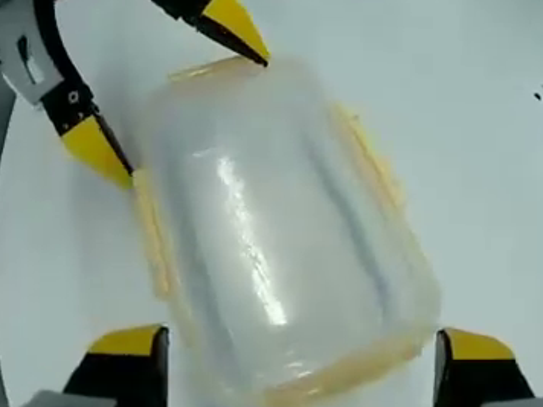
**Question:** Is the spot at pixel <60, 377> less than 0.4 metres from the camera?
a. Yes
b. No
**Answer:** a. Yes

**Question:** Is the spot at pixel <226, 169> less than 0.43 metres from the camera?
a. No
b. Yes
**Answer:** b. Yes

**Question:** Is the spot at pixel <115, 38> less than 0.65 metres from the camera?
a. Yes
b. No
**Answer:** a. Yes

